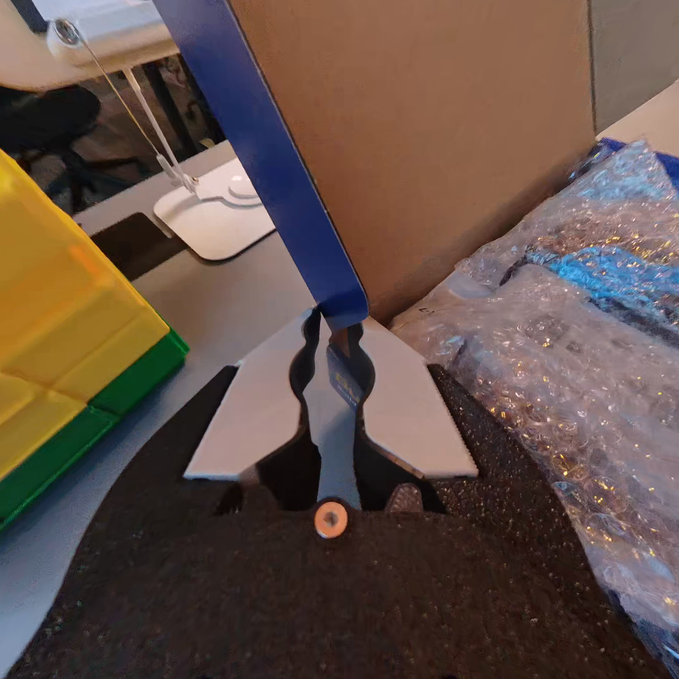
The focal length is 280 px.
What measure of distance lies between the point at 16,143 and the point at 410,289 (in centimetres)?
196.1

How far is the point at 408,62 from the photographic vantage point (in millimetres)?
108

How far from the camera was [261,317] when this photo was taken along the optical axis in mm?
257

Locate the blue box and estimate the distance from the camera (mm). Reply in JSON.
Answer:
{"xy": [257, 154], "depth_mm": 101}

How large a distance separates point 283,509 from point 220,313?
17.4cm

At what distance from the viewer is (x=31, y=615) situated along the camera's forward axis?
0.527 ft

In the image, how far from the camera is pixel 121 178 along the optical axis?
173.7 centimetres

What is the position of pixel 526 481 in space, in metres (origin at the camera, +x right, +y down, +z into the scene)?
(0.041, 0.031, 0.062)

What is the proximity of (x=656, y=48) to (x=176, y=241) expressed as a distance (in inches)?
16.24

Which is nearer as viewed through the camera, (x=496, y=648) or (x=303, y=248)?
(x=496, y=648)

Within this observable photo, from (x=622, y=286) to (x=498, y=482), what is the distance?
0.426ft

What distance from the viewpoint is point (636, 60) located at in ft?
0.571

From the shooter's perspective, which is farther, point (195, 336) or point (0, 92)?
point (0, 92)

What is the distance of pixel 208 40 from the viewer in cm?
8.6

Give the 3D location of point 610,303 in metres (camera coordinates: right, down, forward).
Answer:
(0.124, -0.016, 0.130)

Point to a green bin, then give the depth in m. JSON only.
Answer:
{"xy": [138, 376], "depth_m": 0.188}

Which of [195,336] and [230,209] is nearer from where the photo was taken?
[195,336]

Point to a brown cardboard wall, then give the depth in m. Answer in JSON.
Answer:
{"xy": [422, 147], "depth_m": 0.120}

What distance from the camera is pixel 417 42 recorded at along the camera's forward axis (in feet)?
0.354

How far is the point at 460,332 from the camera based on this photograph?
126 millimetres
